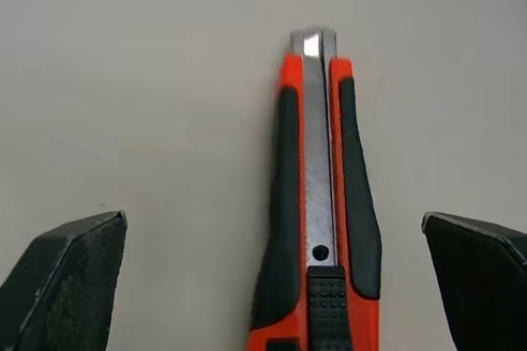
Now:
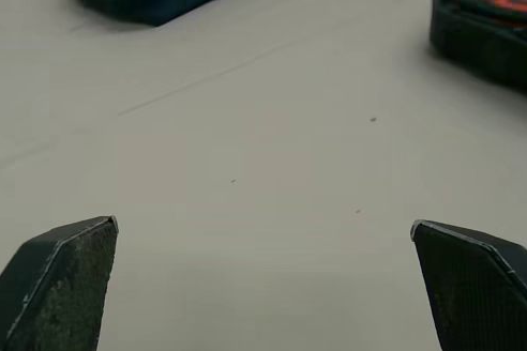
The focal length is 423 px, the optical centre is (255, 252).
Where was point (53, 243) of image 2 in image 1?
on the gripper
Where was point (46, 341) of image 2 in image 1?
on the gripper
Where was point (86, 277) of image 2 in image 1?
on the gripper
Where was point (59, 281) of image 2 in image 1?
on the gripper
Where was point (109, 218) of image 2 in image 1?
on the gripper
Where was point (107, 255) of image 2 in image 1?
on the gripper
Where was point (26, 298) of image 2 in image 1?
on the gripper
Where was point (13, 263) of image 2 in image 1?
on the gripper
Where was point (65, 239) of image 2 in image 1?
on the gripper
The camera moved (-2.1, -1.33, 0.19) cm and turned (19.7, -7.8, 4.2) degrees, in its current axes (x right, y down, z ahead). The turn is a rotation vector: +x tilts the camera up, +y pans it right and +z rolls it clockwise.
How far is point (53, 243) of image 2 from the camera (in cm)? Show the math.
In image 1: it moves with the camera, so can't triangulate
Depth ≈ 7.1 cm
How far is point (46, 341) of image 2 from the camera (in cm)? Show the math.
In image 1: it moves with the camera, so can't triangulate
Depth ≈ 6.3 cm
